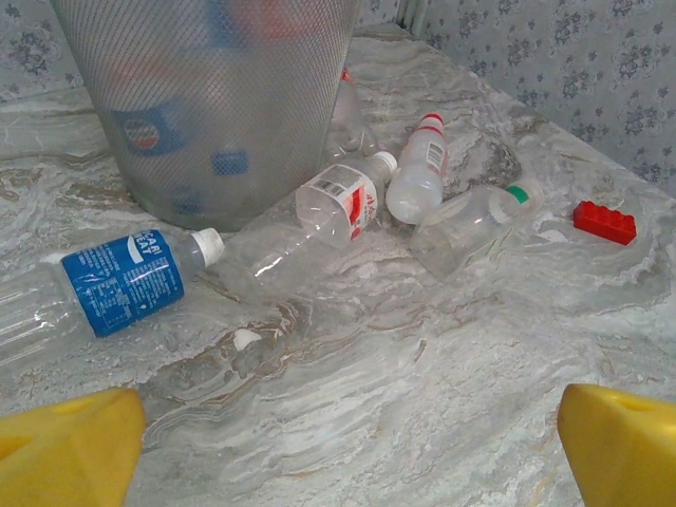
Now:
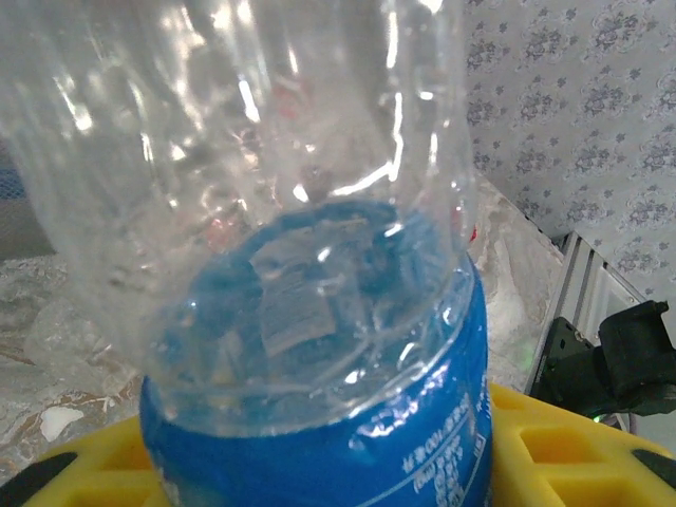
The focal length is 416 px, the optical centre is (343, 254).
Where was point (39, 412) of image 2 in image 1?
[233, 330]
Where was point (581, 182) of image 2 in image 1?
out of view
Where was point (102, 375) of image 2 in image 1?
[276, 313]
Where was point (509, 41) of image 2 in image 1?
[669, 39]
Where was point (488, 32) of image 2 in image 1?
[641, 36]
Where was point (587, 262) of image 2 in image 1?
out of view
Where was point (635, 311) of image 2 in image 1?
out of view
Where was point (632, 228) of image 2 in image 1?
out of view
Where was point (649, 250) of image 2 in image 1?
out of view
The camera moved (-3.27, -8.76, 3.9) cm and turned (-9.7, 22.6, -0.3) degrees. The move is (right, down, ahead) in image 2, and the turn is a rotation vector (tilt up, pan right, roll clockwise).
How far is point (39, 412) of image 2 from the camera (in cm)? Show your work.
Match in image 1: (233, 330)
Lens distortion: small
Corrected for the turn = (233, 330) rotated by (9.7, -22.6, 0.3) degrees = (29, 265)
Disparity in y = 265 - 412 = -147 px
Pixels from centre = 265 - 254 = 11 px
Depth = (focal length * move down - pixels from centre * move ahead) / disparity = (416 * (-8.76) - 11 * 3.9) / (-147) = (-3644.16 - 42.9) / (-147) = -3687.06 / (-147) = 25.1 cm
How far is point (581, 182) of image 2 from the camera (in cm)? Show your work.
Match in image 1: out of view, so can't triangulate
Estimated depth ≈ 64.3 cm
